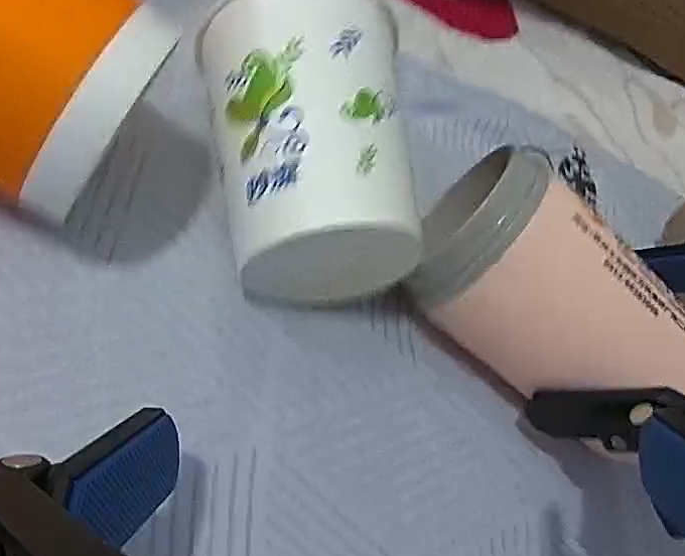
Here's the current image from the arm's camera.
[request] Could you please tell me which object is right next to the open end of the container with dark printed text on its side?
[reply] The cup with leaf designs
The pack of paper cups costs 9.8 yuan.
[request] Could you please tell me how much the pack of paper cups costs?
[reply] 9.8 yuan
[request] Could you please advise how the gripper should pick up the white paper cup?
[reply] Grip it gently around its sides so that the thin wall isn't crushed.
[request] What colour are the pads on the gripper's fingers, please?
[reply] Dark blue
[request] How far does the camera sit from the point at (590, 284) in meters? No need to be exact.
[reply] 0.22
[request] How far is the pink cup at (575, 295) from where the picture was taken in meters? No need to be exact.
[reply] 0.22
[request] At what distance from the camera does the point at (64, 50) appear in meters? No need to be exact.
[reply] 0.16
